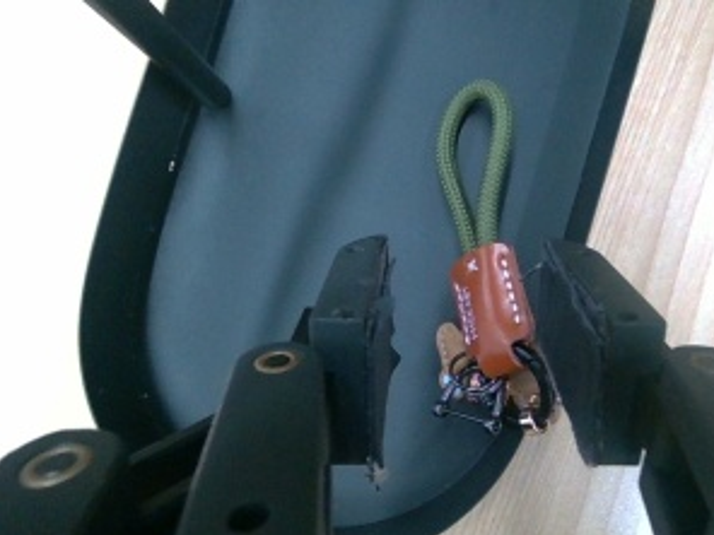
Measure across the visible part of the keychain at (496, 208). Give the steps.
Real size: about 12.6 cm
Edges: (495, 432), (498, 85)
Apparent size = sqrt((498 - 495)^2 + (432 - 85)^2) = 347 px
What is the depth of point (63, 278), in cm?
20.0
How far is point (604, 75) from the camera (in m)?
0.197
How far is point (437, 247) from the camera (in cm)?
19.8
